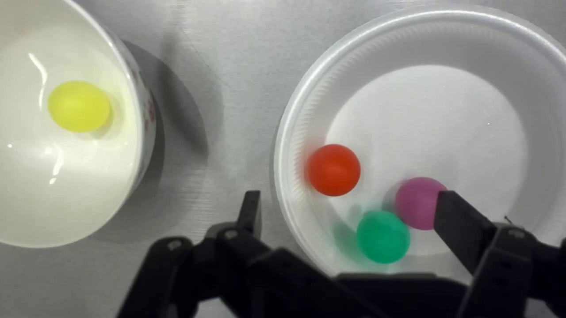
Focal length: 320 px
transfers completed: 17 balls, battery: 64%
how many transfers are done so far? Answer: 17 balls have been transferred so far.
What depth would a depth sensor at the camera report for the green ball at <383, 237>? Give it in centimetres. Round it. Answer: Around 23 cm.
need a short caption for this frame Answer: A robot gripper over a metallic-looking surface with small colored balls in two white dishes.
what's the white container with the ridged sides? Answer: It looks like a disposable plastic bowl or plate.
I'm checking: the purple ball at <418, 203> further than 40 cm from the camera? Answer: No.
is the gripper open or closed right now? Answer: Open
